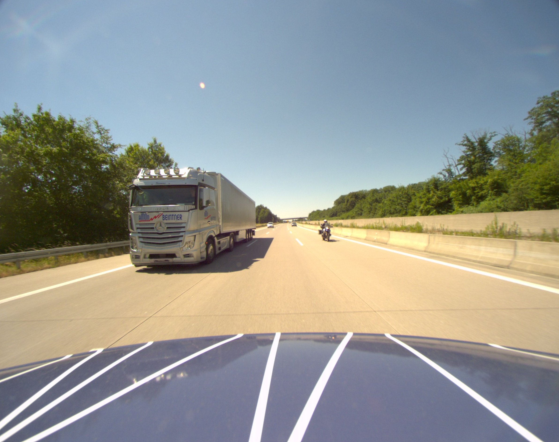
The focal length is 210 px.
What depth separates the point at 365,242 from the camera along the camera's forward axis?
15948 mm

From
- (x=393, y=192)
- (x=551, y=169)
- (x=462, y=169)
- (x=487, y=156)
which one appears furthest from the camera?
(x=462, y=169)

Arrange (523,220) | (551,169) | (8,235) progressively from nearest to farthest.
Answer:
(523,220)
(8,235)
(551,169)

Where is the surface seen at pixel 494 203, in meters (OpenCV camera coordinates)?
(32.26, -2.56, 32.26)

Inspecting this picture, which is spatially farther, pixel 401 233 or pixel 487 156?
pixel 487 156

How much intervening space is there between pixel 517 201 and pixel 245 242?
34.7 meters

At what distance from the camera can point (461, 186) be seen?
35.6m

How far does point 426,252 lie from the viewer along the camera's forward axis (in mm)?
9580

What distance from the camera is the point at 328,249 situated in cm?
1227

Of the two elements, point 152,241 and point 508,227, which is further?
point 508,227

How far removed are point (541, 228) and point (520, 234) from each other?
0.66 metres

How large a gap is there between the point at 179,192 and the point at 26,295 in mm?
5305

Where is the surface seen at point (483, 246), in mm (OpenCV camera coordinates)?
(6726, 853, 7069)

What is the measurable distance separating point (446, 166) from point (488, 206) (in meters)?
59.8

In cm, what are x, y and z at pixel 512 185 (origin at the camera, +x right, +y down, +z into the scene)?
(3047, -467, 2824)

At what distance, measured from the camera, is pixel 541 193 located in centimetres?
2481

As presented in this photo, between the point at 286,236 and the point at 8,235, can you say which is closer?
the point at 8,235

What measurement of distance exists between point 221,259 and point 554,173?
37250 mm

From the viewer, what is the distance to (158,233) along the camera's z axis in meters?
7.30

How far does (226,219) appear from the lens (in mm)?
10938

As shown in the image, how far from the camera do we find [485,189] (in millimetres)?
35025

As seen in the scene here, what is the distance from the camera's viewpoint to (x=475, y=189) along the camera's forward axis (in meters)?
36.1

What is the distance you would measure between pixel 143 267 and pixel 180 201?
3.22 metres
